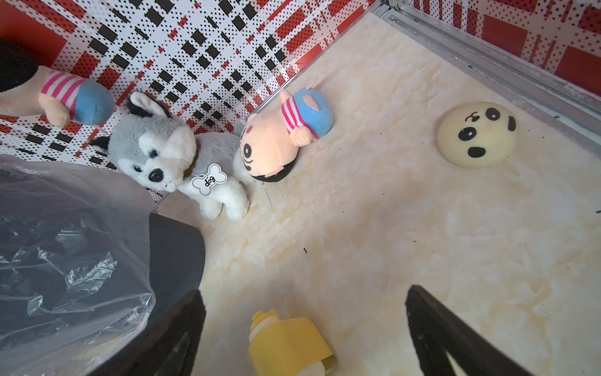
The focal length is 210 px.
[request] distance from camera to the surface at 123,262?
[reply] Approximately 287 mm.
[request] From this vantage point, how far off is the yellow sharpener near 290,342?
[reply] About 214 mm from the camera.
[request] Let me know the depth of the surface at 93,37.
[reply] I'd say 380 mm.
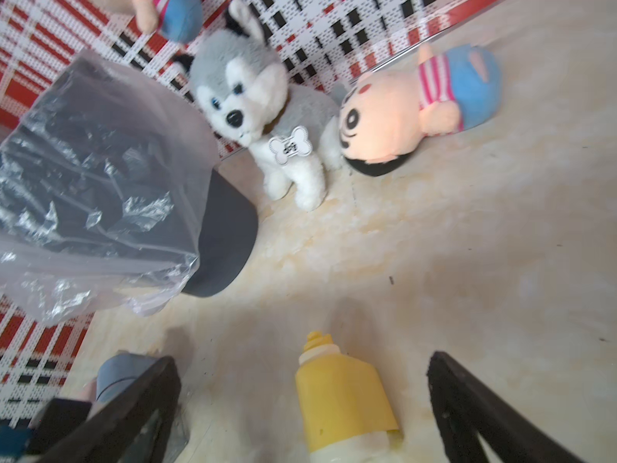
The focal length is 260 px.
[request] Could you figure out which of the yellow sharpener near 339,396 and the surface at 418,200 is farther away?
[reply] The surface at 418,200 is the more distant one.
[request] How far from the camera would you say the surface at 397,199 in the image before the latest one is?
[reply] That's 278 mm.
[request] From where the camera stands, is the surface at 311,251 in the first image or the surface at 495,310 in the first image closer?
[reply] Pretty sure it's the surface at 495,310 in the first image.
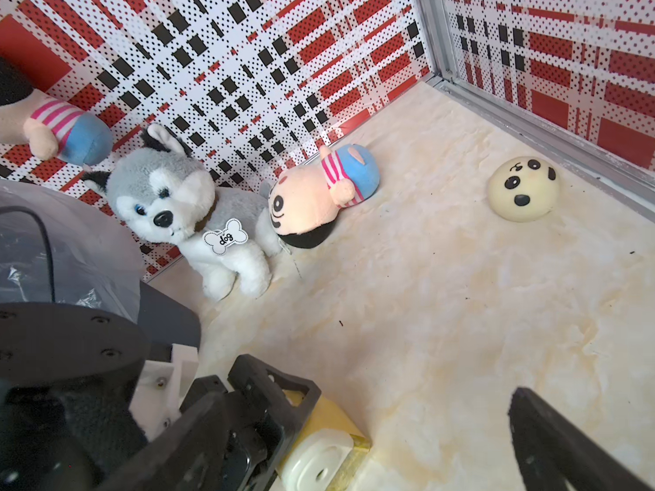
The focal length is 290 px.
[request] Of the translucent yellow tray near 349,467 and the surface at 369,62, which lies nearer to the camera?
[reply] I'd say the translucent yellow tray near 349,467.
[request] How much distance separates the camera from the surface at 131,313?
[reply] 369 mm.
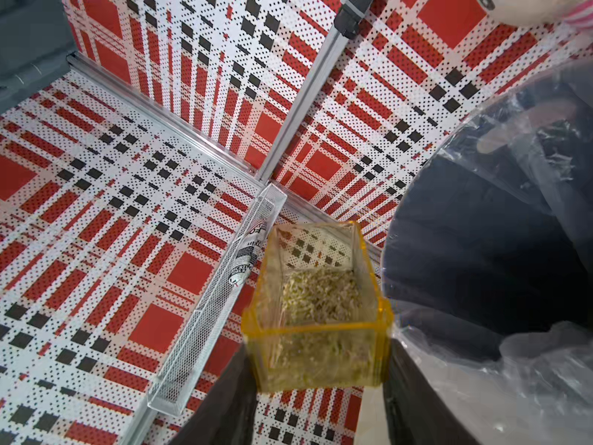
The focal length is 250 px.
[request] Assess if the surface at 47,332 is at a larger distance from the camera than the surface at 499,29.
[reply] Yes.
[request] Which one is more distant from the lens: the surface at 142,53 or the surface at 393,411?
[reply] the surface at 142,53
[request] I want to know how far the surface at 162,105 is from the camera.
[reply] Depth: 677 mm.
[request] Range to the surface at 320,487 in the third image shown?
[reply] Around 220 mm.
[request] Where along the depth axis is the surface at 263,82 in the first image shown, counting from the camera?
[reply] That's 551 mm.
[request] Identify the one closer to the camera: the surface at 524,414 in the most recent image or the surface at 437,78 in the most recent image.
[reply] It looks like the surface at 524,414 in the most recent image is nearer.
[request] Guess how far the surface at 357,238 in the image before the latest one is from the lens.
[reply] Estimated at 424 mm.
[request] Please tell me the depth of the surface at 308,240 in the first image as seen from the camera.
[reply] 325 mm from the camera.
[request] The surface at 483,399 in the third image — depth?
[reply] That's 237 mm.
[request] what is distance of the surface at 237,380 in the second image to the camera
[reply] It's about 338 mm away.
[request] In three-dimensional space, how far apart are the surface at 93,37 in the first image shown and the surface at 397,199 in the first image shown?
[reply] ~581 mm
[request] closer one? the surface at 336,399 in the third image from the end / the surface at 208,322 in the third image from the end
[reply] It looks like the surface at 336,399 in the third image from the end is nearer.
